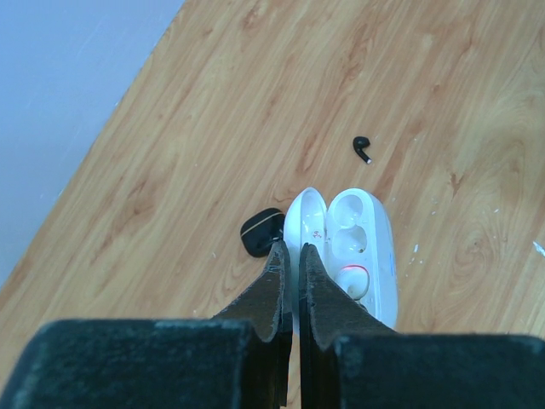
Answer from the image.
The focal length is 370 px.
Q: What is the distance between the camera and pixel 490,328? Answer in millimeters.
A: It's about 291 millimeters away.
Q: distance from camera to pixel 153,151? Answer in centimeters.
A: That's 52.2 centimeters.
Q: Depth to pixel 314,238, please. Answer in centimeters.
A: 15.3 centimeters from the camera.
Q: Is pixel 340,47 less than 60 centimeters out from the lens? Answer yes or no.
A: Yes
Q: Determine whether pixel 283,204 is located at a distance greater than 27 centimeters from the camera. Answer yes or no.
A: Yes
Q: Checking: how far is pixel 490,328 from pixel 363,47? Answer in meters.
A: About 0.338 meters.
